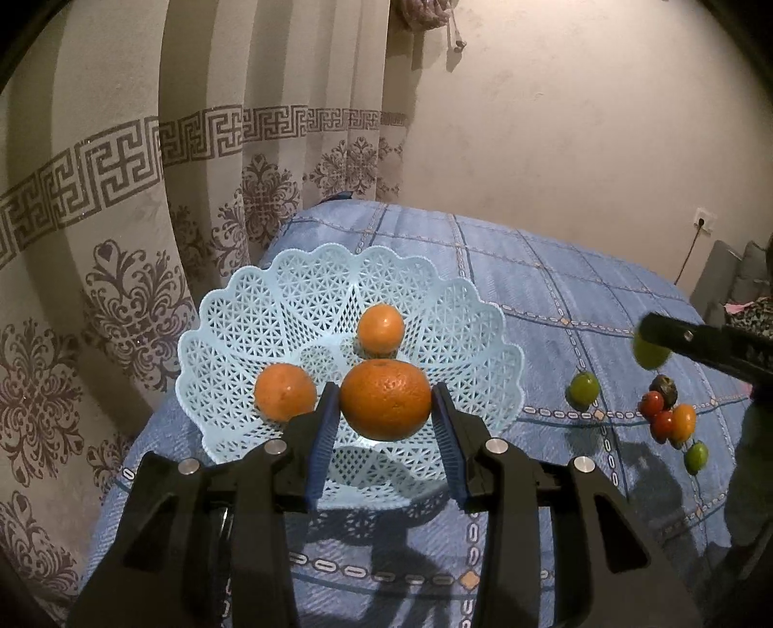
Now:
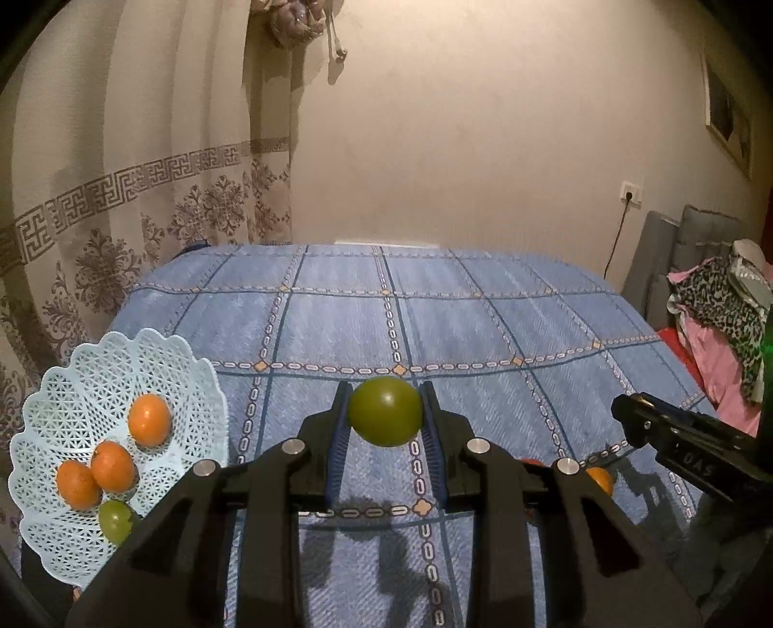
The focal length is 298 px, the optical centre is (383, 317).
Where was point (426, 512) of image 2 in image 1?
[602, 419]
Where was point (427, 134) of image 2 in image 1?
[535, 134]
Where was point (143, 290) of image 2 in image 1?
[309, 223]
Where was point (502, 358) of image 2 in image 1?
[624, 327]
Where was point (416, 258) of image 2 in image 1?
[547, 244]
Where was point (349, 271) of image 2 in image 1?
[501, 242]
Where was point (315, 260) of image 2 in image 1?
[470, 228]
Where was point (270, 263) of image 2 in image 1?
[432, 222]
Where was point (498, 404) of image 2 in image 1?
[628, 361]
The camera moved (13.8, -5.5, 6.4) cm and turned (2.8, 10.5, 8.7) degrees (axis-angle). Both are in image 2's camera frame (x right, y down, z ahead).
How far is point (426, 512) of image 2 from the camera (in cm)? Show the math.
Same point in image 1: (602, 419)
Lens distortion: too large to triangulate
Estimated depth ≈ 16.4 cm
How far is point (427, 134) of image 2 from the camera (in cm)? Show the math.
Same point in image 1: (535, 134)
Lens distortion: too large to triangulate
Estimated depth ≈ 89.9 cm
